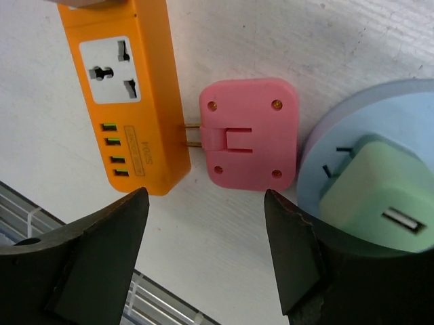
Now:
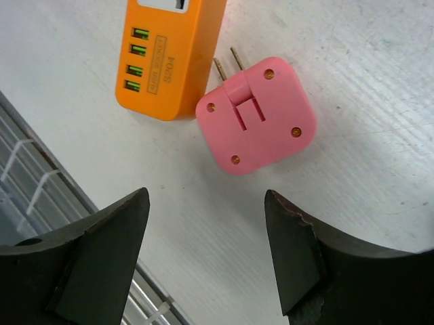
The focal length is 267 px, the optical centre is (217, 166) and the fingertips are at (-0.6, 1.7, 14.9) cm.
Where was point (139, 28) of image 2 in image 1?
[105, 123]
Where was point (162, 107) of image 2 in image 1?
[155, 185]
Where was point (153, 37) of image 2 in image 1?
[121, 128]
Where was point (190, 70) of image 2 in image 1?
[165, 148]
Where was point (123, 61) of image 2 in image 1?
[104, 154]
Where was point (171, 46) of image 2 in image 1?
[140, 132]
